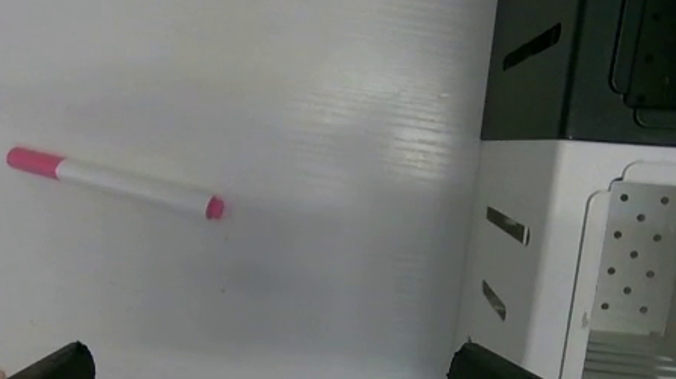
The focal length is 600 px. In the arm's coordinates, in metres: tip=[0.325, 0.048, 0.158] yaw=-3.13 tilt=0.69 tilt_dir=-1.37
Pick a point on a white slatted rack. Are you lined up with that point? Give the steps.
White slatted rack: at (634, 277)
Where the gripper would land if lowered straight down: (324, 251)
Gap right in the image: about 0.148 m
Gap up in the image: about -0.008 m
Image right, in the arm's axes = (cos(yaw), sin(yaw)) = (cos(-3.13), sin(-3.13)) = (-1.000, -0.012)
Image up, in the arm's axes = (-sin(yaw), cos(yaw)) = (0.012, -1.000)
Move = gap right * image right + gap up * image up = 0.148 * (-1.000, -0.012) + (-0.008) * (0.012, -1.000) = (-0.148, 0.006) m
Goal = tip + move = (0.325, 0.048) + (-0.148, 0.006) = (0.177, 0.054) m
Length of the move = sqrt((-0.148)^2 + 0.006^2) = 0.148 m
Lined up (within 0.02 m)? 0.148 >= 0.02, so no
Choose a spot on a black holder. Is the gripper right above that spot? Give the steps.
Black holder: at (634, 20)
Where the gripper would land if lowered straight down: (324, 251)
Gap right in the image: about 0.096 m
Gap up in the image: about 0.085 m
Image right, in the arm's axes = (cos(yaw), sin(yaw)) = (cos(-3.13), sin(-3.13)) = (-1.000, -0.012)
Image up, in the arm's axes = (-sin(yaw), cos(yaw)) = (0.012, -1.000)
Move = gap right * image right + gap up * image up = 0.096 * (-1.000, -0.012) + 0.085 * (0.012, -1.000) = (-0.095, -0.086) m
Goal = tip + move = (0.325, 0.048) + (-0.095, -0.086) = (0.230, -0.038) m
Length of the move = sqrt((-0.095)^2 + (-0.086)^2) = 0.128 m
Lined up (within 0.02 m)? 0.128 >= 0.02, so no
